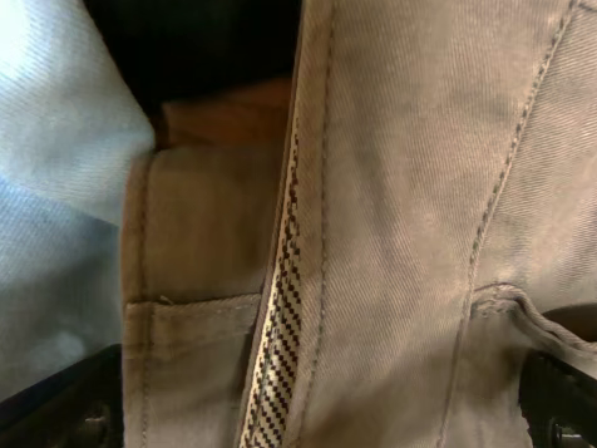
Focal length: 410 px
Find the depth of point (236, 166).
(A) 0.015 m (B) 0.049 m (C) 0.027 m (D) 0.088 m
(D) 0.088 m

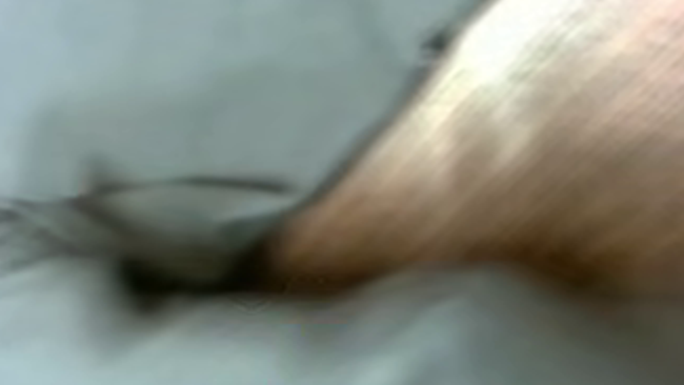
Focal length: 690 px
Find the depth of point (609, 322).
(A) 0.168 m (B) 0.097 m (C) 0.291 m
(A) 0.168 m

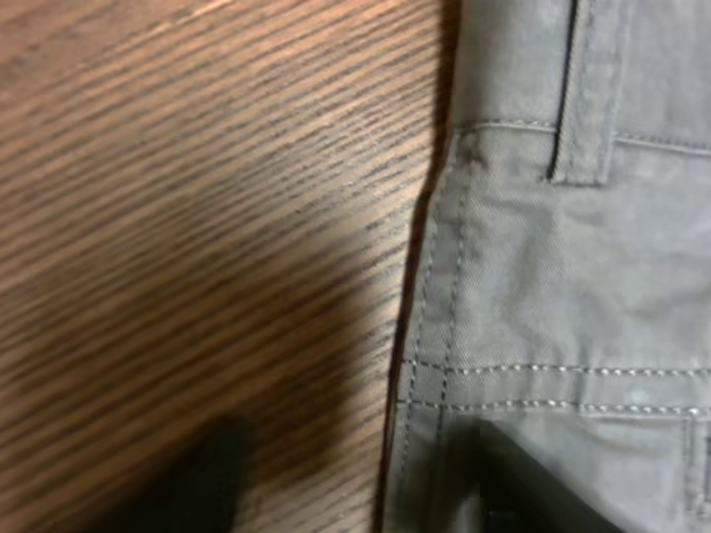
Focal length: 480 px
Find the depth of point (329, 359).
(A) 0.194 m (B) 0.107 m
(B) 0.107 m

